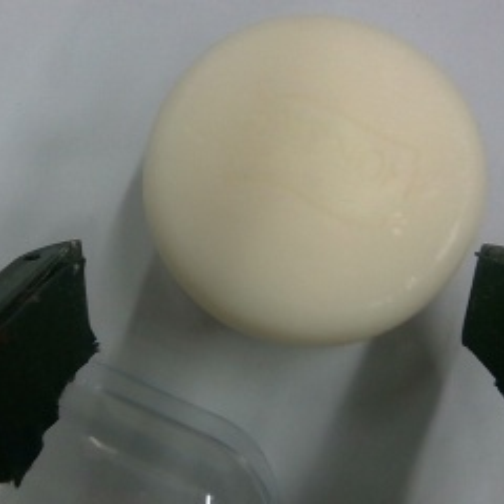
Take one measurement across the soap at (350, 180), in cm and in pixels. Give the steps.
Physical span ~ 6.2 cm
Edges: (143, 180), (484, 180)
Span in the image = 484 - 143 = 341 px
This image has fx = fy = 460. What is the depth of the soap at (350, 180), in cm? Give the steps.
Depth = focal length * physical span / span in the image = 460 * 6.2 / 341 = 8.4 cm
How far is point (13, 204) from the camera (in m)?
0.124
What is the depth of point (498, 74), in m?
0.122
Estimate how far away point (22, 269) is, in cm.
8.2
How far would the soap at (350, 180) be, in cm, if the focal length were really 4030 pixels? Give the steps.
Depth = focal length * physical span / span in the image = 4030 * 6.2 / 341 = 73.3 cm
